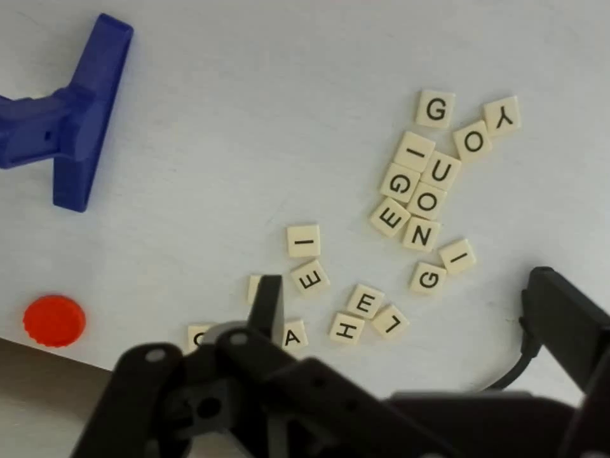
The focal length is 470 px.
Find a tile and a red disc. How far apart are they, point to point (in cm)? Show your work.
Tile: pixel (389, 217), depth: about 26.8 cm
Red disc: pixel (53, 315), depth: about 27.2 cm
Difference in the image plane: about 20.3 cm
Depth difference = 27.2 - 26.8 = 0.4 cm
Total distance = sqrt(difference in the image plane^2 + depth difference^2) = sqrt(20.3^2 + 0.4^2) = 20.3 cm
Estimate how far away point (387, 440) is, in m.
0.07
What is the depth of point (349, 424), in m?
0.08
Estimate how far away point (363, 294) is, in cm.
28.5
